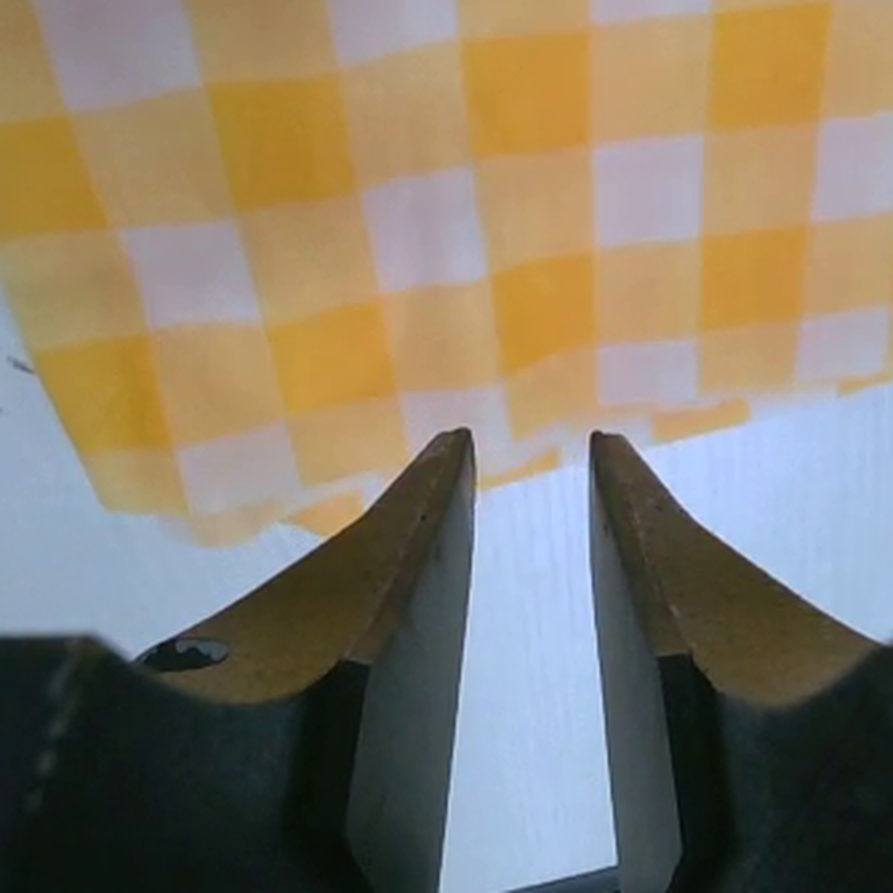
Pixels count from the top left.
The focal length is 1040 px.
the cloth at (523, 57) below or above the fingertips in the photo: above
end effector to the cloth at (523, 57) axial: 3.7 in
